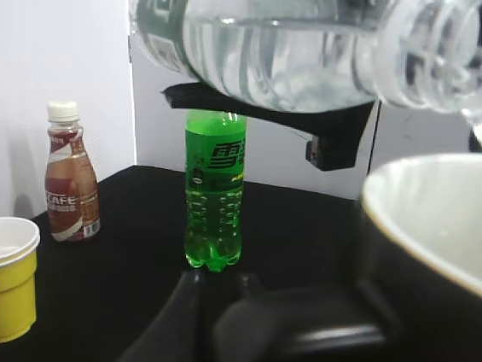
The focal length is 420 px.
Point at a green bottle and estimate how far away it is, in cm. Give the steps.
Location: (215, 189)
Edge pixels: (186, 190), (241, 192)
Size in pixels = √((241 − 186)² + (192 − 190)²) = 55 px
Actual size ≈ 5.8 cm
Distance = focal length × actual size / size in pixels = 420 × 5.8 / 55 = 44.3 cm
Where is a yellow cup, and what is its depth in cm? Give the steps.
Location: (11, 273)
Edge pixels: (8, 217), (23, 335)
Size in pixels = √((23 − 8)² + (335 − 217)²) = 119 px
Actual size ≈ 10.1 cm
Distance = focal length × actual size / size in pixels = 420 × 10.1 / 119 = 35.6 cm
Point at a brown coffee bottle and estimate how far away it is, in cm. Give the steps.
Location: (71, 179)
Edge pixels: (65, 102), (74, 240)
Size in pixels = √((74 − 65)² + (240 − 102)²) = 138 px
Actual size ≈ 16.0 cm
Distance = focal length × actual size / size in pixels = 420 × 16.0 / 138 = 48.7 cm
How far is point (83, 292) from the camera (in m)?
0.415
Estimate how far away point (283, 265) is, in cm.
46.9
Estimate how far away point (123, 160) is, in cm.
75.1
